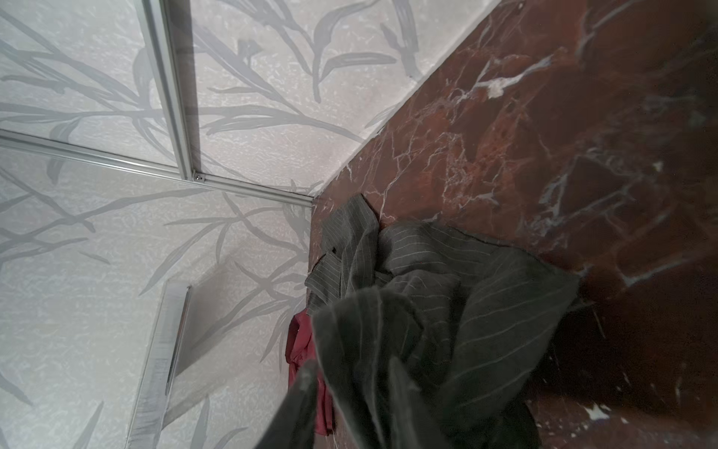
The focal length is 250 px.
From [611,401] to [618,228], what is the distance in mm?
113

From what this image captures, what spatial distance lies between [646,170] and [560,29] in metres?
0.150

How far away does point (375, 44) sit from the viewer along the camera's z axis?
0.399 meters

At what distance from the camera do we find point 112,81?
1.568 ft

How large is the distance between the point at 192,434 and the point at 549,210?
919 millimetres

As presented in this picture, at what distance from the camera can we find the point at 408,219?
0.399 m

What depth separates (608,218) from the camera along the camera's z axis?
18.8cm

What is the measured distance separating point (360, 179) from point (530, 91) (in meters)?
0.354

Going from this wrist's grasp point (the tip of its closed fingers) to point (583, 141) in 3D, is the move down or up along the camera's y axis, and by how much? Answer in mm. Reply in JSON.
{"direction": "up", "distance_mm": 116}

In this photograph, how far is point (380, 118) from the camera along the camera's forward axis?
539 mm

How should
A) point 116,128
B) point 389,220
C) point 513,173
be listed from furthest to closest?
point 116,128 → point 389,220 → point 513,173

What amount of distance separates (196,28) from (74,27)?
188mm

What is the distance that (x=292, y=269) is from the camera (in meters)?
0.887

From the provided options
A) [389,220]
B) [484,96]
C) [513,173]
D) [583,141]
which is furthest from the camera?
[389,220]

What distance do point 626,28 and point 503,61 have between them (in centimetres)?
10.4

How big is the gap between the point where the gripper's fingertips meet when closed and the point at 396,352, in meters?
0.038

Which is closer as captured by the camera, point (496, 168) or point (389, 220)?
point (496, 168)

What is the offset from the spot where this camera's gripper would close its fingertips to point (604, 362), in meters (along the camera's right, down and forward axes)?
(0.183, 0.040, 0.085)

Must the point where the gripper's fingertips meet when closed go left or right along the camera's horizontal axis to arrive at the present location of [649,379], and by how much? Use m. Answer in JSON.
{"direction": "right", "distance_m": 0.192}

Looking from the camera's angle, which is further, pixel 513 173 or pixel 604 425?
pixel 513 173

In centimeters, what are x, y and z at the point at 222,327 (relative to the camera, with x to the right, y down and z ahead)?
(-38.1, 28.6, 75.9)

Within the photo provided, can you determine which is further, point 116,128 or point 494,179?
point 116,128

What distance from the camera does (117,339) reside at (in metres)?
0.649

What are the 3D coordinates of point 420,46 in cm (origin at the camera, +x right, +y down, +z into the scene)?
(11.2, -26.5, 39.7)

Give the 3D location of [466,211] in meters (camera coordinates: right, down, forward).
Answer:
(0.140, -0.016, 0.303)

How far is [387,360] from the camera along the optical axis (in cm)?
11.5

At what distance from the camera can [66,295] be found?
623 millimetres
